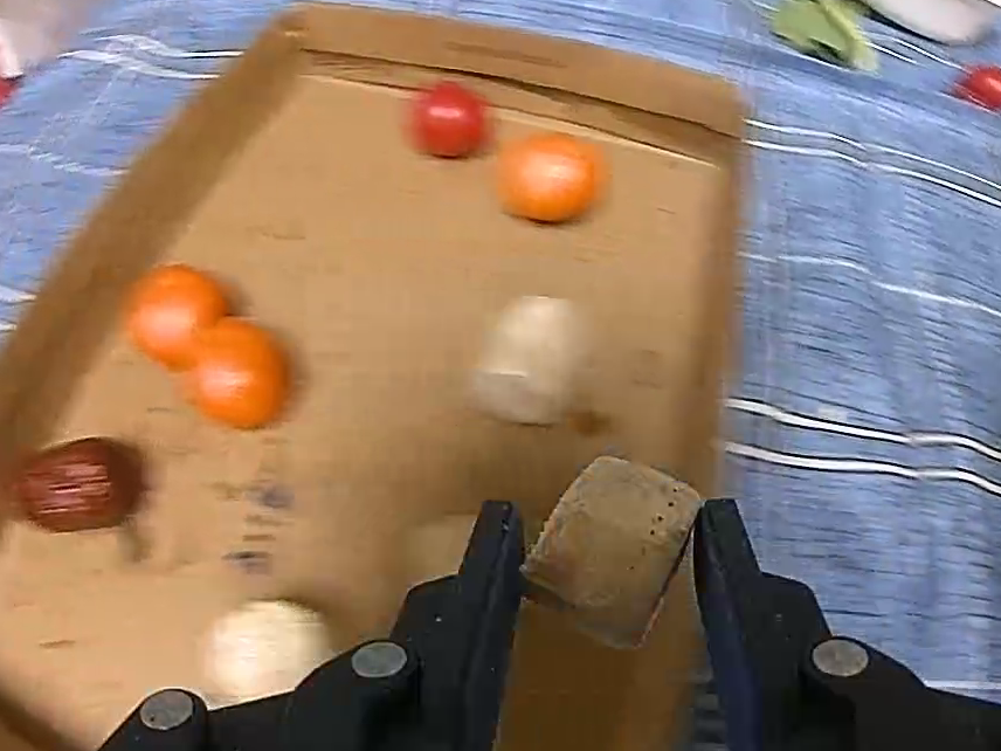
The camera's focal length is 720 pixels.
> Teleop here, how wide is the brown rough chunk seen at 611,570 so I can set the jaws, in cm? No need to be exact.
2
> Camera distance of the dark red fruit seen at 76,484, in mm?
155
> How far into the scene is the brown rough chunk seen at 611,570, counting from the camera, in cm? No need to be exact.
11
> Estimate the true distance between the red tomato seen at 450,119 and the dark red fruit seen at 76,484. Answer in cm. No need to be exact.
18
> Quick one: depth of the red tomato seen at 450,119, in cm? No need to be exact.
26
